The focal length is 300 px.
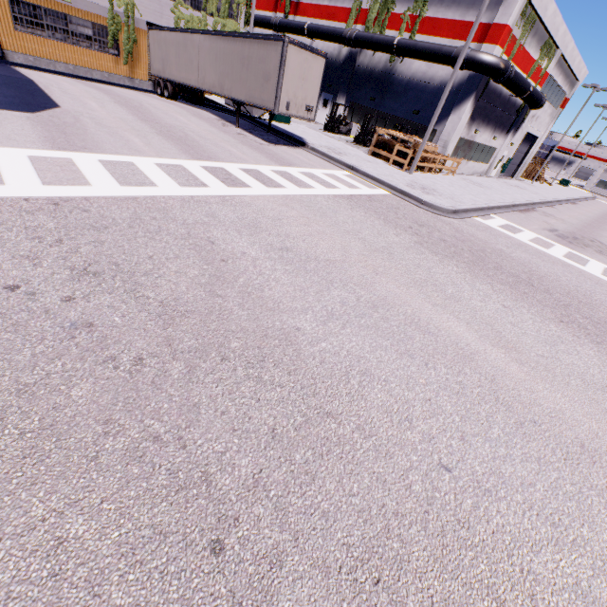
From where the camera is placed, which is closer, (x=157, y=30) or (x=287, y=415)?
(x=287, y=415)

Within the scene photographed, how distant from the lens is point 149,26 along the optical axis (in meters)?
21.1

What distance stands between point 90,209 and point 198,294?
3.24m

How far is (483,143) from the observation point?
85.6ft

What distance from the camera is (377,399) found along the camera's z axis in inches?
153

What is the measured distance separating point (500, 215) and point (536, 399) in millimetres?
14757

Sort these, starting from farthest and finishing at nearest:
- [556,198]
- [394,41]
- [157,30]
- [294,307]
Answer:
[556,198]
[394,41]
[157,30]
[294,307]

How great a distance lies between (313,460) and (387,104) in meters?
28.9

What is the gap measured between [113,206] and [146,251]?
1879 mm

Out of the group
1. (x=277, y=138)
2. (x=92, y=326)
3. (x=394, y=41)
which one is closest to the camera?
(x=92, y=326)

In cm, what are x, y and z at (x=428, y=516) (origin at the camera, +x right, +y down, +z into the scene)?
(119, 203, 289)

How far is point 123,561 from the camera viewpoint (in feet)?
6.97

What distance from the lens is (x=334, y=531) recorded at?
259 cm

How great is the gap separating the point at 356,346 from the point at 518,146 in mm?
38626

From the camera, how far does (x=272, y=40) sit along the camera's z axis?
13.3 m

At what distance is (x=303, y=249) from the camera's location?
680cm

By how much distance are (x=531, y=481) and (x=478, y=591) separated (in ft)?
5.15

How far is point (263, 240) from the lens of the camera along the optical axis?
21.9 feet

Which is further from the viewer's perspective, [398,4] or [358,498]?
[398,4]

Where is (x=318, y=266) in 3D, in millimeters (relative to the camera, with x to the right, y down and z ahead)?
(308, -785, 6363)

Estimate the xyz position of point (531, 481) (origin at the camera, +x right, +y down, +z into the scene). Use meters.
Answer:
(2.63, 2.05, 3.50)

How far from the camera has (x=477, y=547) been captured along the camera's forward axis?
278 centimetres

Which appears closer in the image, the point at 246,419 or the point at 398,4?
the point at 246,419
